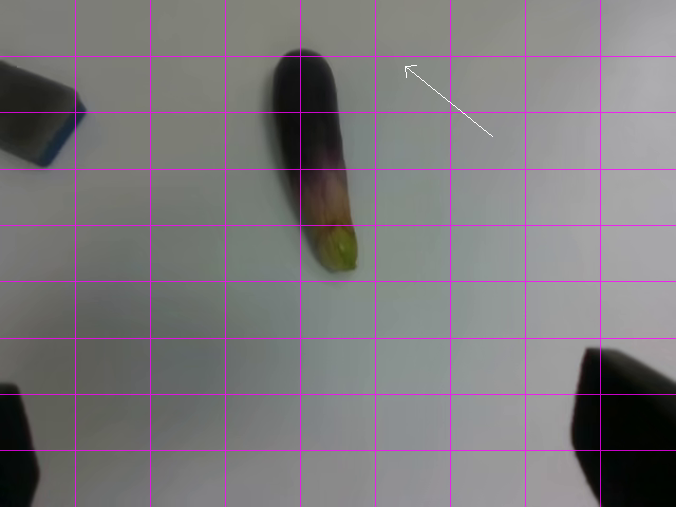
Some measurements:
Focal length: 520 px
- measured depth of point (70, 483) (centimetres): 25
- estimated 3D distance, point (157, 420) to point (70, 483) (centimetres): 5
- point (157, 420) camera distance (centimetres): 26
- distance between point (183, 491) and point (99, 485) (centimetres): 4
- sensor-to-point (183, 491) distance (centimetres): 25
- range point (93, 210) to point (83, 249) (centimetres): 2
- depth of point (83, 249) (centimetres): 28
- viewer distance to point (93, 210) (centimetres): 29
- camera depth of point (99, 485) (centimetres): 25
